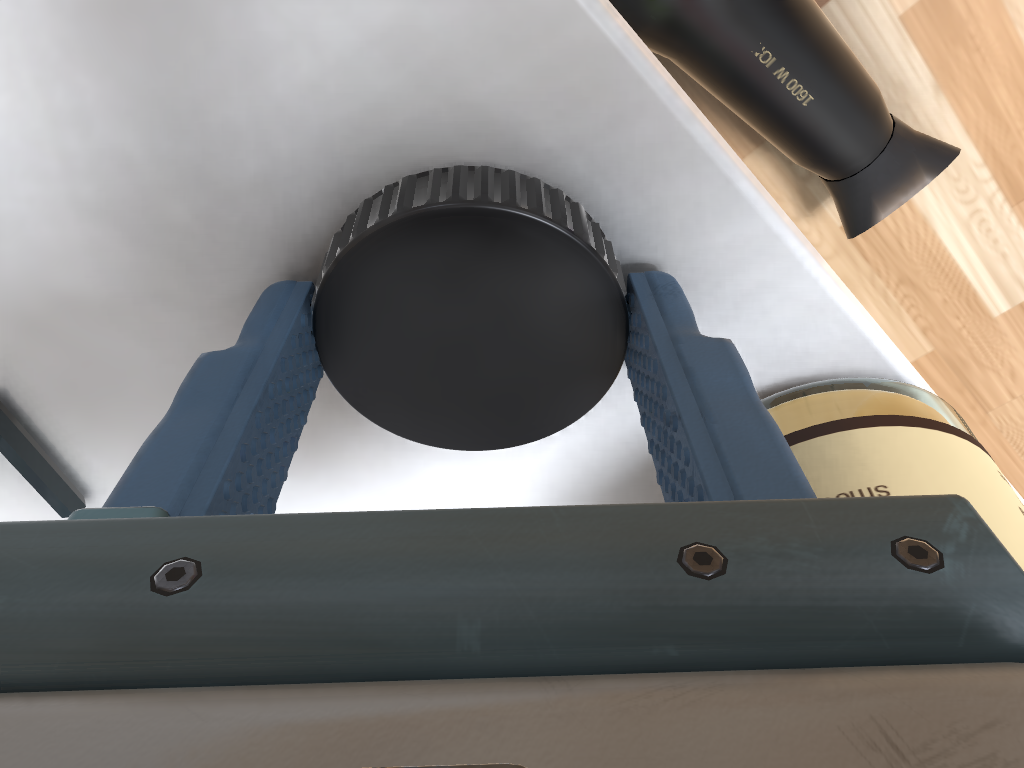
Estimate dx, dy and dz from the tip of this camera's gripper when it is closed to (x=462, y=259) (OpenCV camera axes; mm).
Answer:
(-1, -9, -22)

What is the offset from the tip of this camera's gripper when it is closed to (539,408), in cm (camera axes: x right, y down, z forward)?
(1.5, 2.0, 0.5)

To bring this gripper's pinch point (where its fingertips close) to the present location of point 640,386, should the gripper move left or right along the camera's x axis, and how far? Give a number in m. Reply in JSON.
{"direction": "right", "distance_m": 0.034}

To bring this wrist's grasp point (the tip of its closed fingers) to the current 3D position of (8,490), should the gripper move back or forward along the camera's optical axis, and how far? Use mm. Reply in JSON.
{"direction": "forward", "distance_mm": 43}

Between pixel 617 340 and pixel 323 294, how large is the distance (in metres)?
0.06

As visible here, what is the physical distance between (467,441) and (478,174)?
63 millimetres

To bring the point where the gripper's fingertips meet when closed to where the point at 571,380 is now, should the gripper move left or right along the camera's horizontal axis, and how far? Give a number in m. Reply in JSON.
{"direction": "right", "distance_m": 0.022}

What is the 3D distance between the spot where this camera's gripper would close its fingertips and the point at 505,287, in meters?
0.02

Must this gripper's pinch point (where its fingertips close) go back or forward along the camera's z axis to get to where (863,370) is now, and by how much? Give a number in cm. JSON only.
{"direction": "forward", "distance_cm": 2.0}

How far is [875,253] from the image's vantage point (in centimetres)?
52.4

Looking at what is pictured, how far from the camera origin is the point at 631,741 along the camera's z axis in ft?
0.18

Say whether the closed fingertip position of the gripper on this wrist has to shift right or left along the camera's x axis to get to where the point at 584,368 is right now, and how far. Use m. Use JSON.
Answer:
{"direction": "right", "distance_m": 0.024}

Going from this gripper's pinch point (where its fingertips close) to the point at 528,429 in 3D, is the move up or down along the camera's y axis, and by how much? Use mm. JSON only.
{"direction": "down", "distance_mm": 25}

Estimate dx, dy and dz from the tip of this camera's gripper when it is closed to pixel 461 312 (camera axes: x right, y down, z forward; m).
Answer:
(-0.002, 0.000, -0.013)

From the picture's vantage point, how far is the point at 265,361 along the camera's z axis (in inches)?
5.10

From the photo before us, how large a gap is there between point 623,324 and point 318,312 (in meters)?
0.06

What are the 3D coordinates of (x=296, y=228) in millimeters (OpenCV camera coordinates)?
(-44, -32, 153)

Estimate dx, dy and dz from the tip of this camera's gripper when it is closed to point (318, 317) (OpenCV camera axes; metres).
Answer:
(-0.030, 0.001, -0.013)

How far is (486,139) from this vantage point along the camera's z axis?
0.14 m

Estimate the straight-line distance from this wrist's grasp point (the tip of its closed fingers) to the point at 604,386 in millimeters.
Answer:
33
